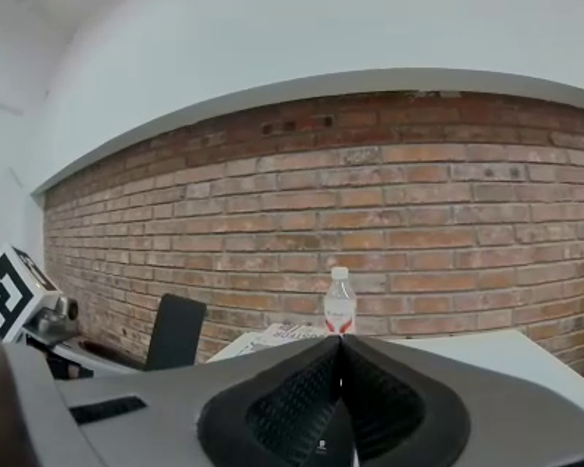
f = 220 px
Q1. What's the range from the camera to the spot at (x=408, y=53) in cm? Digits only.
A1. 38.8

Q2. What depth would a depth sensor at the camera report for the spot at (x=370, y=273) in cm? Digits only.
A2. 55.7

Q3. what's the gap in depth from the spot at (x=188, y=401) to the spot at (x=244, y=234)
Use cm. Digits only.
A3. 64.5

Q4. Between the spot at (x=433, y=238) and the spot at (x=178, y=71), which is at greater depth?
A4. spot at (x=178, y=71)

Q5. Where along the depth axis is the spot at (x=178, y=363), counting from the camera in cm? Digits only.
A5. 19.2

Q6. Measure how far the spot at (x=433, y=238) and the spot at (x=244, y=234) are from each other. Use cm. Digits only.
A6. 54.7

